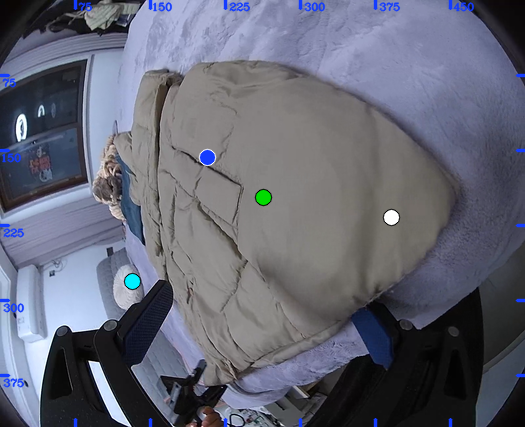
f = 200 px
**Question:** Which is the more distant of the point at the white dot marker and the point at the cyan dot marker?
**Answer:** point at the cyan dot marker

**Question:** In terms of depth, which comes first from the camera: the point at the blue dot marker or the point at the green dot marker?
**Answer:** point at the green dot marker

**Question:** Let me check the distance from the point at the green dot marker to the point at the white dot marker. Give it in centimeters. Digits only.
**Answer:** 6.4

